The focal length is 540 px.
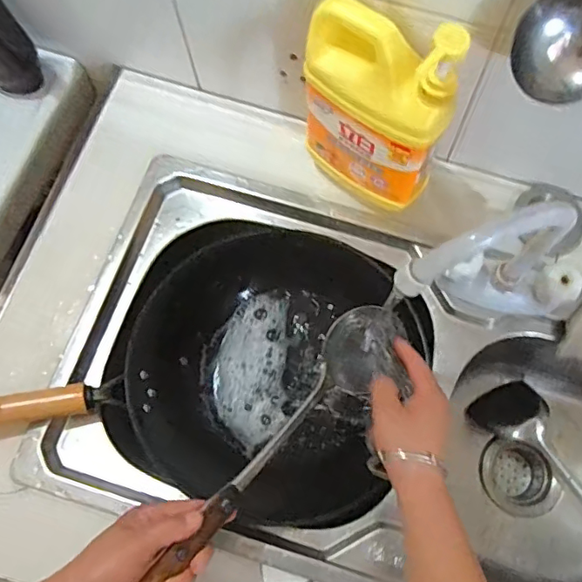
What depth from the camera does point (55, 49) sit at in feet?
2.44

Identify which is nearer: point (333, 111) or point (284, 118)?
point (333, 111)

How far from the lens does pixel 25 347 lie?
0.64 m

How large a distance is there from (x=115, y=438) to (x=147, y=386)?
2.53 inches

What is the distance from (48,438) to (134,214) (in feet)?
0.87

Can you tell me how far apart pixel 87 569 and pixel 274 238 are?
1.311 ft

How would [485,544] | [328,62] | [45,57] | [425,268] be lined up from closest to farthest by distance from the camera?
[425,268], [328,62], [485,544], [45,57]

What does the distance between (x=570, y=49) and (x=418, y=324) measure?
0.31 meters

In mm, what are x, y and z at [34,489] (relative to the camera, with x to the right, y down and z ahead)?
(-260, 203, 557)

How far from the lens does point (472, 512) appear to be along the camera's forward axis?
687 millimetres

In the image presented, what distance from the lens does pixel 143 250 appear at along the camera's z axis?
65.5 centimetres

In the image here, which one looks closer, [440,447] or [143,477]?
[440,447]

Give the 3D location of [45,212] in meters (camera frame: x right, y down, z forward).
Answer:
(-0.287, -0.091, 0.662)

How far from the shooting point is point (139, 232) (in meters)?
0.66

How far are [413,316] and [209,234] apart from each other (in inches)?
10.44

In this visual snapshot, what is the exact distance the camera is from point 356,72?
1.598ft

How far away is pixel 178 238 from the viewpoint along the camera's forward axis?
663 mm

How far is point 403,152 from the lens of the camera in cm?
51.4

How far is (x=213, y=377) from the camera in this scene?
66.7cm

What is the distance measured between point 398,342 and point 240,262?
0.782ft

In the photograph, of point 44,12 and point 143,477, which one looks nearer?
point 143,477

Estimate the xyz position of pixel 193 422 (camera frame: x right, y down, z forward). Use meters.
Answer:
(-0.111, 0.153, 0.624)

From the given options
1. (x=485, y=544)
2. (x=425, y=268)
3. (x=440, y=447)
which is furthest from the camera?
(x=485, y=544)
